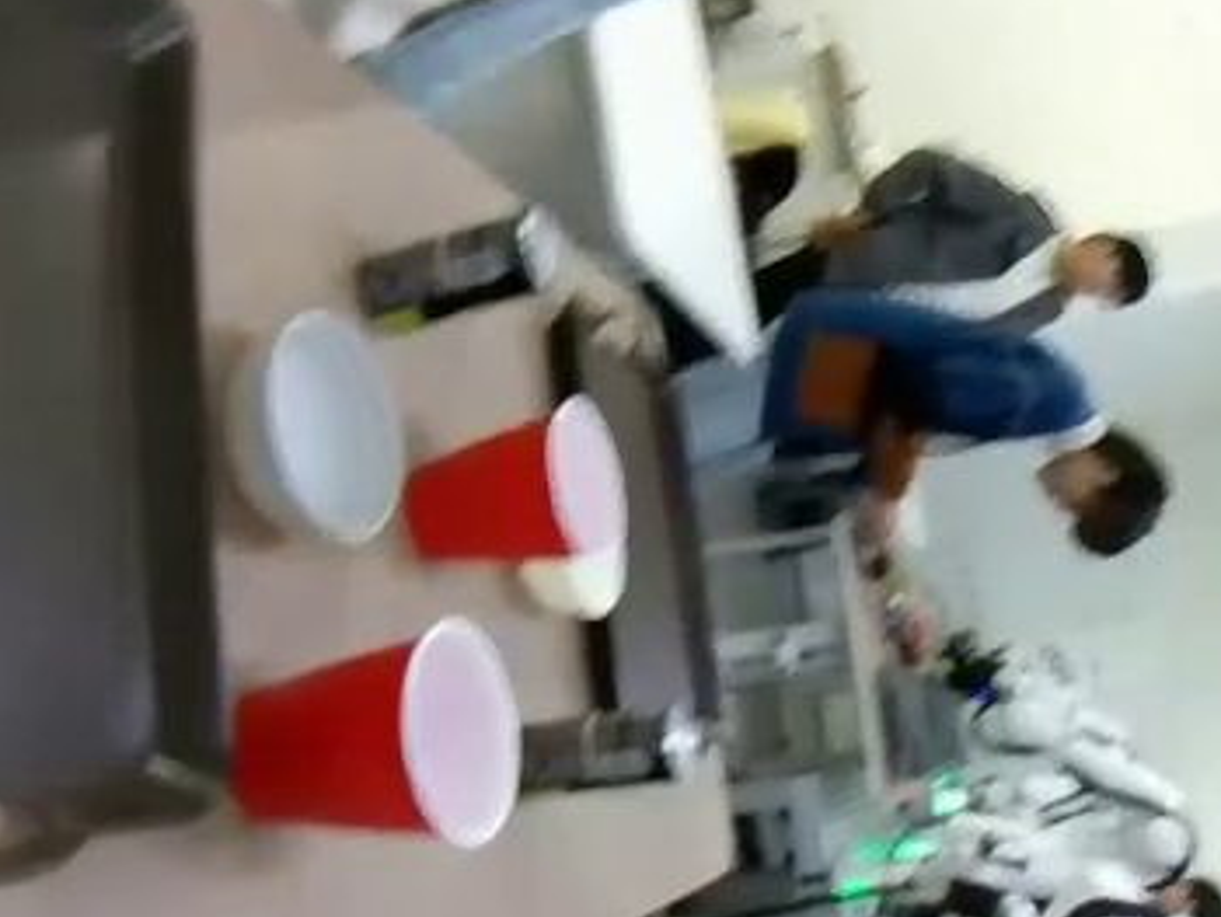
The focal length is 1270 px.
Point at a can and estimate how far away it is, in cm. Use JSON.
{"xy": [458, 273], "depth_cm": 70.2}
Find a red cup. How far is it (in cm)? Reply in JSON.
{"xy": [528, 493], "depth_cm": 72.0}
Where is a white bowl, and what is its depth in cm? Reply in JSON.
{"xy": [319, 448], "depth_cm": 62.9}
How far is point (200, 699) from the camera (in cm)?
49.6
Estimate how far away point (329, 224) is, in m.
0.70
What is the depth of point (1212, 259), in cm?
411.7
